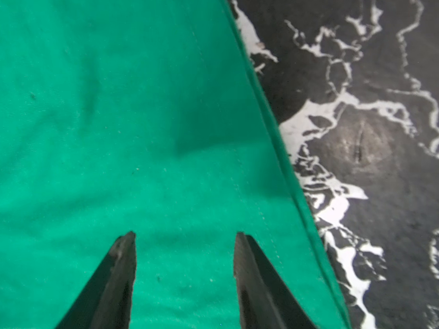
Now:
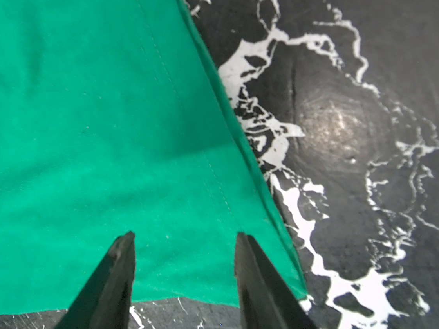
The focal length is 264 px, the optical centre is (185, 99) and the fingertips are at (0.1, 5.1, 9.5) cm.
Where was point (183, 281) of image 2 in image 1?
[224, 324]
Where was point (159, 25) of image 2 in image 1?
[222, 80]
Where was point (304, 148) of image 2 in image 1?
[364, 210]
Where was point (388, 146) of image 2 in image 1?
out of view
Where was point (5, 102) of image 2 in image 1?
[56, 138]
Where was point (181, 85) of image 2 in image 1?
[238, 137]
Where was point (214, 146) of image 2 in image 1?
[269, 199]
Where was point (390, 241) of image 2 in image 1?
out of view
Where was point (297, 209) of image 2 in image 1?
[351, 268]
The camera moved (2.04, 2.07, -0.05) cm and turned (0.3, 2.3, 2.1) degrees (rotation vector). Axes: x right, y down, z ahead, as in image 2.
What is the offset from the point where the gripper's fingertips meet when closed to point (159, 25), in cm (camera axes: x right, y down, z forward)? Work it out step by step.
Match in image 1: (222, 80)
Lens distortion: small
Without the rotation = (222, 80) rotated by (-0.3, -2.3, -2.1) degrees = (211, 80)
Shift in y = 80 - 25 = 55 px
Pixels from centre = 80 - 99 = -19 px
Depth = (focal length · move down - pixels from centre · move ahead) / shift = (264 · 2.07 - (-19) · (-0.05)) / 55 = (546.48 - 0.95) / 55 = 545.53 / 55 = 9.9 cm
Right of the camera ≈ -1.0 cm
Down from the camera ≈ -2.6 cm
Offset = (right, down, depth) - fingertips = (-1.0, -2.6, 9.9) - (0.1, 5.1, 9.5) = (-1.1, -7.7, 0.4) cm
If I closed now, would that point be between the fingertips? no
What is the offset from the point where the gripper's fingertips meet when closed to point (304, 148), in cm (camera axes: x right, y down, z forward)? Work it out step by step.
Match in image 1: (364, 210)
Lens distortion: small
Without the rotation = (364, 210) rotated by (-0.3, -2.3, -2.1) degrees = (353, 202)
Shift in y = 202 - 148 = 54 px
Pixels from centre = 202 - 99 = 103 px
Depth = (focal length · move down - pixels from centre · move ahead) / shift = (264 · 2.07 - 103 · (-0.05)) / 54 = (546.48 - (-5.15)) / 54 = 551.63 / 54 = 10.2 cm
Right of the camera = (x - centre x) · depth / focal length = (304 - 185) · 10.2 / 264 = 4.6 cm
Down from the camera = (y - centre y) · depth / focal length = (148 - 99) · 10.2 / 264 = 1.9 cm
Offset = (right, down, depth) - fingertips = (4.6, 1.9, 10.2) - (0.1, 5.1, 9.5) = (4.5, -3.2, 0.7) cm
If I closed now, would that point be between the fingertips? no
